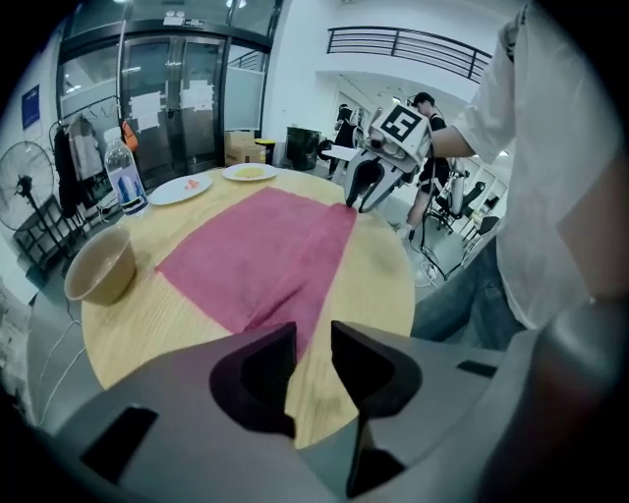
1. Please tell me the depth of the towel @ (x=276, y=256) as seen from the camera. (in cm)
18.9 cm
2. How much more depth does point (x=338, y=223) have than point (x=310, y=299)? (in cm)
11.4 cm
3. how far is it point (x=218, y=194) to the towel @ (x=276, y=256)
(in cm)
22.6 cm
4. Tell me the distance from the viewpoint to point (x=218, y=194). (in cm)
28.0 cm
5. depth from camera for point (x=332, y=148)
(in cm)
86.5 cm
6. Going by depth from the camera, is point (x=323, y=207) the nearer one relative to point (x=199, y=160)?
yes
